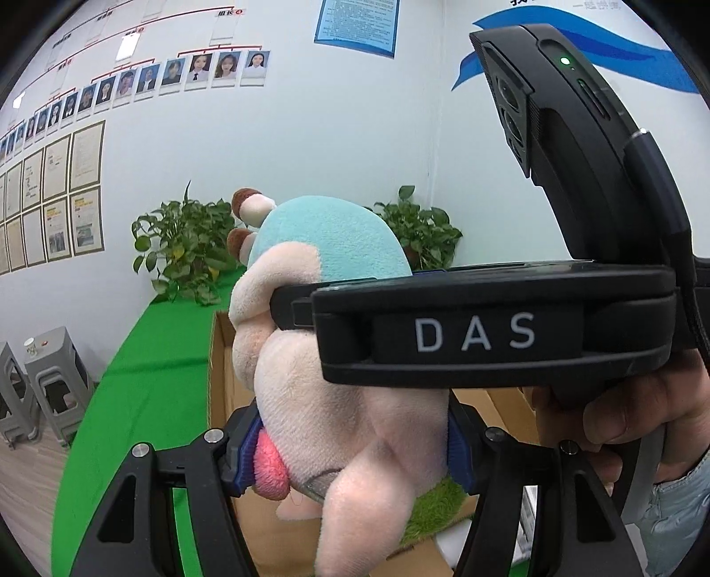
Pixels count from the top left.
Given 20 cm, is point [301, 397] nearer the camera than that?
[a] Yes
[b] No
a
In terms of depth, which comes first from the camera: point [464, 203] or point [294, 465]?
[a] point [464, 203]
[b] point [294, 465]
b
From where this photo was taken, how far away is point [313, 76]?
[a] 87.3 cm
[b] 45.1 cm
a
